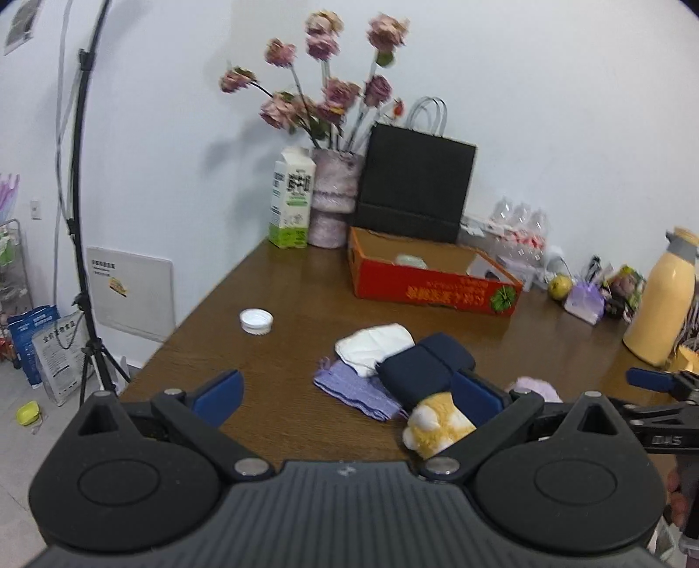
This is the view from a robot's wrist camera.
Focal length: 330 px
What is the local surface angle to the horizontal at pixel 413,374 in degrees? 12
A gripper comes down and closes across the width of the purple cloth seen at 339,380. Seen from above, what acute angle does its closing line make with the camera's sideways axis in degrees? 63
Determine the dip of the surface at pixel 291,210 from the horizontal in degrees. 89
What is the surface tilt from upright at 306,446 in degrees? 90
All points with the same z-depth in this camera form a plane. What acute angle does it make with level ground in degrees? 68
